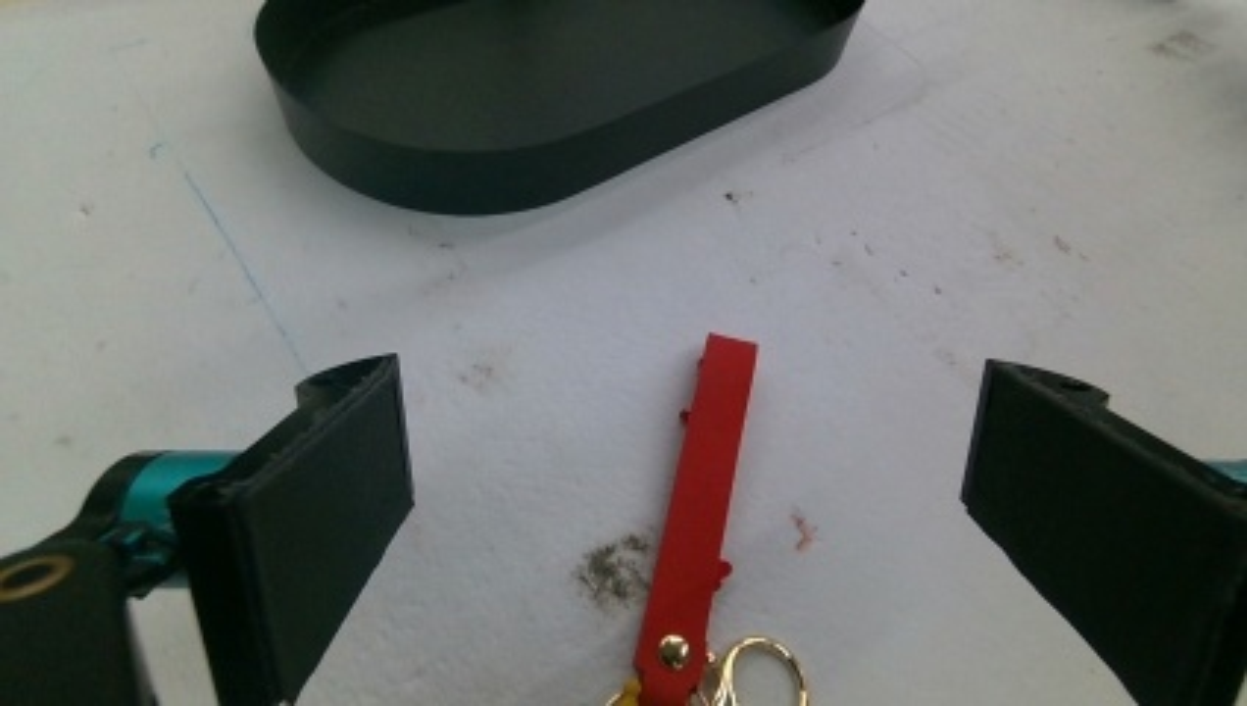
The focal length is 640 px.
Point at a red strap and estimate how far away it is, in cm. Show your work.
Location: (689, 572)
Opposite edges: (668, 517), (723, 529)
Apparent span = √((723 − 668)² + (529 − 517)²) = 56 px
True span ≈ 1.5 cm
Distance = focal length × true span ÷ apparent span = 640 × 1.5 ÷ 56 = 17.1 cm
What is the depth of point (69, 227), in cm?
21.2
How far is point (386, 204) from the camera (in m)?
0.237
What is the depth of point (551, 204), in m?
0.248
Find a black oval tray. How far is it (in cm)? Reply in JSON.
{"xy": [469, 107], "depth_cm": 27.1}
